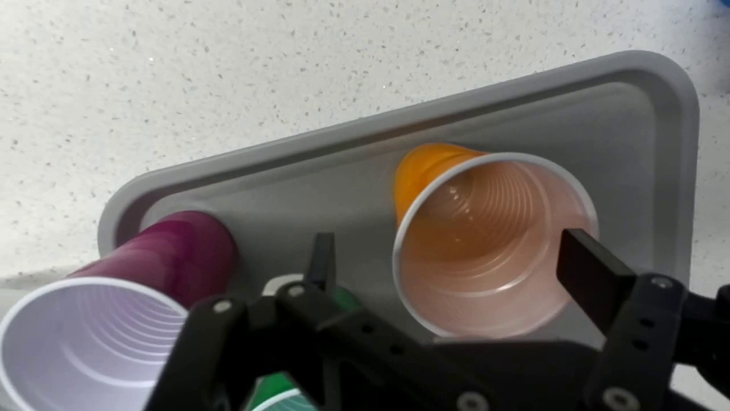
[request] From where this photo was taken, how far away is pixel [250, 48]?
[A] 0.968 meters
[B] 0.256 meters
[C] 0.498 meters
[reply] B
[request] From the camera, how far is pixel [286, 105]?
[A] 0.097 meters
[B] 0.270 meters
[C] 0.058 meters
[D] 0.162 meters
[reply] B
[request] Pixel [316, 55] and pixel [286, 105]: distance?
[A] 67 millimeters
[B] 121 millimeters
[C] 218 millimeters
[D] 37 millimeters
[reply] D
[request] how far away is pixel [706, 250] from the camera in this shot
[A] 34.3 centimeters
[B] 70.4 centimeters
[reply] A
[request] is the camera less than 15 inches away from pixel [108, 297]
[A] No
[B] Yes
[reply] B
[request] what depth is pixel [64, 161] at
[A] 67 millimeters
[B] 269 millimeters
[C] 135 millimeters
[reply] B
